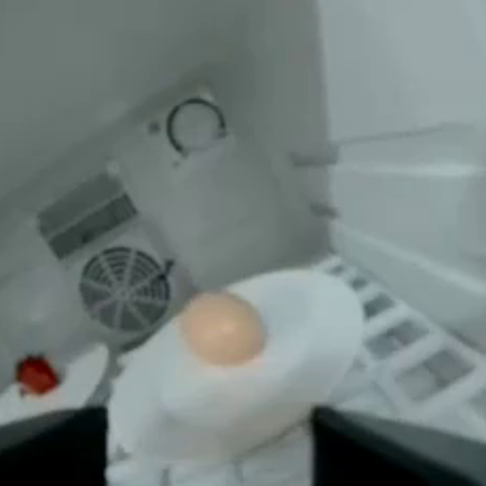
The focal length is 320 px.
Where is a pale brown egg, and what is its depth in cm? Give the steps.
Location: (222, 328)
Edge pixels: (182, 329), (263, 329)
Apparent span = 263 − 182 = 81 px
True span ≈ 4.2 cm
Distance = focal length × true span ÷ apparent span = 320 × 4.2 ÷ 81 = 16.6 cm
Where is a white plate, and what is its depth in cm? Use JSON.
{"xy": [263, 358], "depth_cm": 17.1}
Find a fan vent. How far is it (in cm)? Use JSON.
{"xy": [123, 292], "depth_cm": 27.8}
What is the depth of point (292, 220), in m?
0.261
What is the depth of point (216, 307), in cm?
16.3
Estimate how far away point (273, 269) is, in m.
0.274
